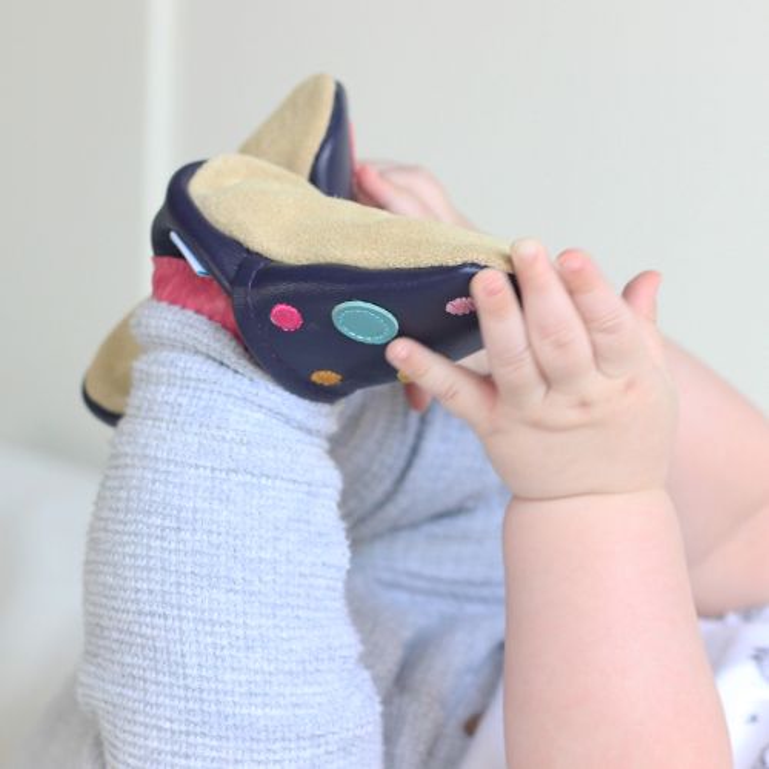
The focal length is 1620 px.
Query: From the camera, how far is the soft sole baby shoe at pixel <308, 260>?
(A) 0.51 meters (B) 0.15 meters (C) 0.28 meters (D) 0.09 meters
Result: (A) 0.51 meters
